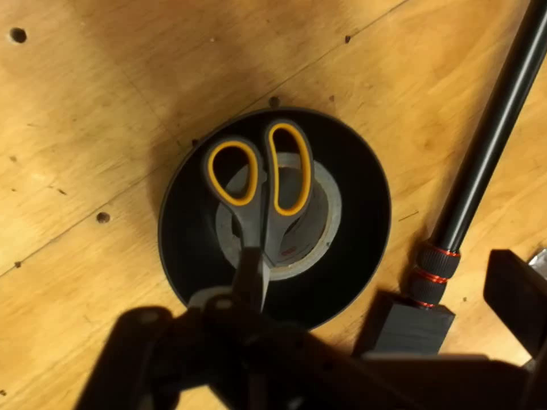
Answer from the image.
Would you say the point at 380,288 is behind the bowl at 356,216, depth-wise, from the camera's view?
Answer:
yes
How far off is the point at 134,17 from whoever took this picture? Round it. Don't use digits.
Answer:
twenty-nine centimetres
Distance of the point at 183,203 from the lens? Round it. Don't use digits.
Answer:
twenty-eight centimetres
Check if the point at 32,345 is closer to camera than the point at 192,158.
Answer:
no
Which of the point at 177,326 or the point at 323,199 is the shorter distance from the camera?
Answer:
the point at 177,326
